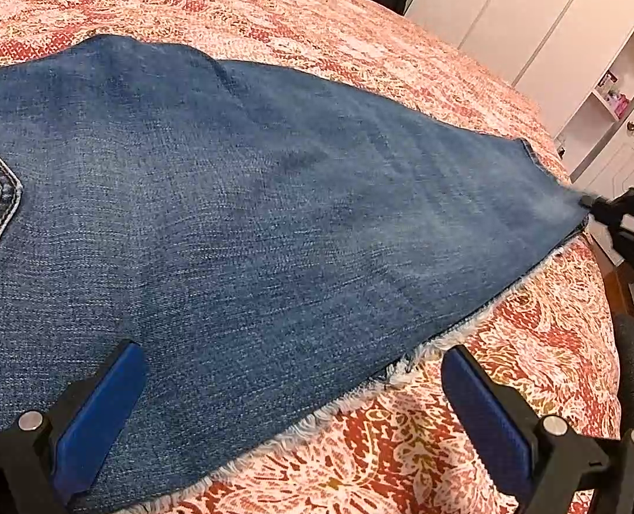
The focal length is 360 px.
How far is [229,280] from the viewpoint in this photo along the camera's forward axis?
130 millimetres

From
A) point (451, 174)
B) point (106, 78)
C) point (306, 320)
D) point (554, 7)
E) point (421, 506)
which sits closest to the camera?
point (421, 506)

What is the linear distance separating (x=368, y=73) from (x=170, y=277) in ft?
1.203

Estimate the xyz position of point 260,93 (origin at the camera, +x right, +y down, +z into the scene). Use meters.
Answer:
(-0.036, -0.109, 0.219)

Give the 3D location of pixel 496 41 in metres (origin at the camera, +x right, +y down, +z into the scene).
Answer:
(1.126, -1.300, 1.713)

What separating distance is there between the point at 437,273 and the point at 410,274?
2.1 centimetres

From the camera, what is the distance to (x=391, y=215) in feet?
0.656

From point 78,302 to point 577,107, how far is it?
8.331 ft

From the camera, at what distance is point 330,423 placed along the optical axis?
11.4 cm

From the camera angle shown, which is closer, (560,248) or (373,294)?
(373,294)

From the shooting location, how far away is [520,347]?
0.533ft

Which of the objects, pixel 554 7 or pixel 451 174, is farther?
pixel 554 7

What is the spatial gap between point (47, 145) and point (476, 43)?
93.05 inches

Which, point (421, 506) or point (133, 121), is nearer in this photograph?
point (421, 506)

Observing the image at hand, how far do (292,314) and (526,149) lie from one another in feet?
1.558

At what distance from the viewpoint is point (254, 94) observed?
215mm

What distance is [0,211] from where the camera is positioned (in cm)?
9.4

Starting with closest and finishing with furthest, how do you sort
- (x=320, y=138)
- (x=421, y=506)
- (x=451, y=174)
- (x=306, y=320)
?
(x=421, y=506)
(x=306, y=320)
(x=320, y=138)
(x=451, y=174)

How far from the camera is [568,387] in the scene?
5.87 inches

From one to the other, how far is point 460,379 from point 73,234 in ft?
0.458

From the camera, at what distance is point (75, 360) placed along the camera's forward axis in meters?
0.086

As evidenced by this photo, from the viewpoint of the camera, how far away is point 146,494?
0.245ft

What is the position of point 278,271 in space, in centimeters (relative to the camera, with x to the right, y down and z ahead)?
(-1.5, 0.6, 14.2)
